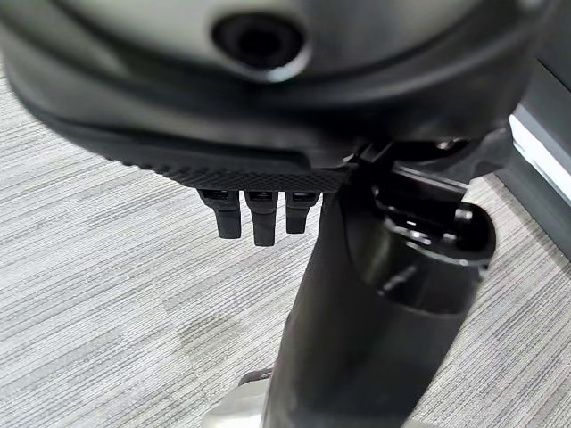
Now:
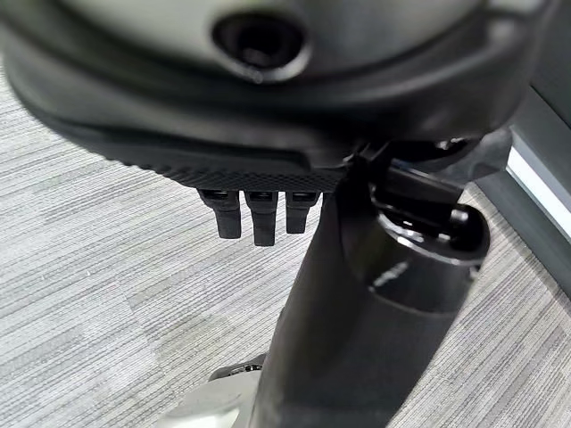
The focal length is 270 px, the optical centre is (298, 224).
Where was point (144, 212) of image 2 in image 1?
[178, 219]
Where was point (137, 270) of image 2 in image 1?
[172, 275]
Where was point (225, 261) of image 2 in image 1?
[254, 267]
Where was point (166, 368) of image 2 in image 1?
[198, 371]
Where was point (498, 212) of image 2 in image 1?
[533, 219]
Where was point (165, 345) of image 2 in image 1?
[198, 348]
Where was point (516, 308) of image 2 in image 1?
[553, 321]
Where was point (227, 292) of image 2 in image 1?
[255, 298]
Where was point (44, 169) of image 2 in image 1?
[87, 178]
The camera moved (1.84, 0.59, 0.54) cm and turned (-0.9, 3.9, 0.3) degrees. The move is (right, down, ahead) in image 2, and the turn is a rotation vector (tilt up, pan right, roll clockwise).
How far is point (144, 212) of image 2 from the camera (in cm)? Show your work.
Match in image 1: (178, 219)
Lens distortion: small
Without the rotation = (178, 219) rotated by (0.9, -3.9, -0.3) degrees = (155, 215)
Disparity in x = 155 − 144 = 11 px
Pixels from centre = 155 − 298 = -143 px
Depth = (focal length × move right − pixels from centre × move ahead) / disparity = (270 × 1.84 − (-143) × 0.54) / 11 = (496.8 − (-77.22)) / 11 = 574.02 / 11 = 52.2 cm
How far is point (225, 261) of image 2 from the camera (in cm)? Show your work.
Match in image 1: (254, 267)
Lens distortion: small
Without the rotation = (254, 267) rotated by (0.9, -3.9, -0.3) degrees = (235, 263)
Disparity in x = 235 − 225 = 10 px
Pixels from centre = 235 − 298 = -63 px
Depth = (focal length × move right − pixels from centre × move ahead) / disparity = (270 × 1.84 − (-63) × 0.54) / 10 = (496.8 − (-34.02)) / 10 = 530.82 / 10 = 53.1 cm
